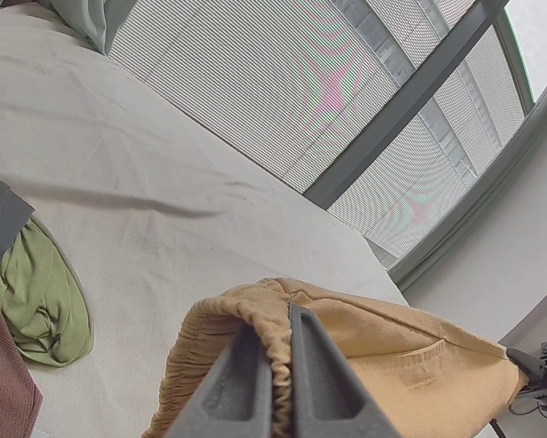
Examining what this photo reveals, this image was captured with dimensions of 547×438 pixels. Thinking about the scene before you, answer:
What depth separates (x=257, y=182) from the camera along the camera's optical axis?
108.5 centimetres

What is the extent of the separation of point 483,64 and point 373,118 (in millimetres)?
850

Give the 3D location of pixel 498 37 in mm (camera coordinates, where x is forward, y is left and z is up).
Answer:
(1284, -1445, 1071)

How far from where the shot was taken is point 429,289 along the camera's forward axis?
1.988m

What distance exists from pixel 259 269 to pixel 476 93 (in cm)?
177.0

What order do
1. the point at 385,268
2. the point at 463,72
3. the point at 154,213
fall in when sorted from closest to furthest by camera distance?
1. the point at 154,213
2. the point at 463,72
3. the point at 385,268

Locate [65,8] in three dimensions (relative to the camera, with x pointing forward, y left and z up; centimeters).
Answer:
(64.6, 69.1, 64.5)

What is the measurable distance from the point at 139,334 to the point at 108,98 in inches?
24.14

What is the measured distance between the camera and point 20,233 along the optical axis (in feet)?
0.817

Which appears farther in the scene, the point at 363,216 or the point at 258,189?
the point at 363,216

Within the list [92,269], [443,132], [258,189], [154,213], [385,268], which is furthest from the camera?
[385,268]

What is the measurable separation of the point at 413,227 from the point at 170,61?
1852 millimetres

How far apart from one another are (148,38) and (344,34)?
2.835 feet

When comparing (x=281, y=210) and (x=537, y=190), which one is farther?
(x=537, y=190)

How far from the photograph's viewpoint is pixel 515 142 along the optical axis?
1.671m

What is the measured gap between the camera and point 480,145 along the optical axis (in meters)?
1.727

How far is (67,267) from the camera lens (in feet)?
0.937

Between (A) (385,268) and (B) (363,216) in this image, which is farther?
(A) (385,268)

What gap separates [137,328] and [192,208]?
0.321 metres

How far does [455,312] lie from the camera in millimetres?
1804

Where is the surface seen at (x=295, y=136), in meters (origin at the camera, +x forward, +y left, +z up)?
(1.390, -0.111, 0.408)

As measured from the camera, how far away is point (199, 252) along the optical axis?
0.528 m

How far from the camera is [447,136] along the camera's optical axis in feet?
5.180
